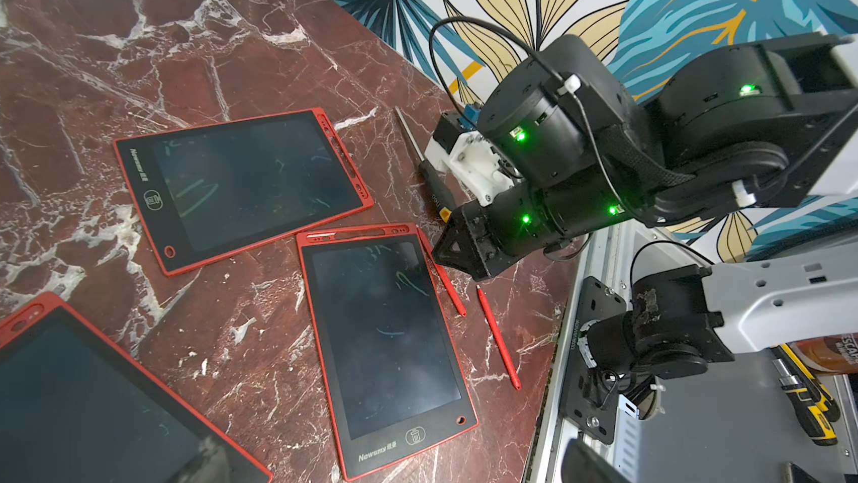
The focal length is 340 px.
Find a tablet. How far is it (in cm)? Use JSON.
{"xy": [400, 403], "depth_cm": 32.6}
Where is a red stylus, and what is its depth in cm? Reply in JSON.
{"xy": [483, 300], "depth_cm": 40.9}
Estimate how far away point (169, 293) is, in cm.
29.5
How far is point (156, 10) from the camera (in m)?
0.41
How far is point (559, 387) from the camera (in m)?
0.40
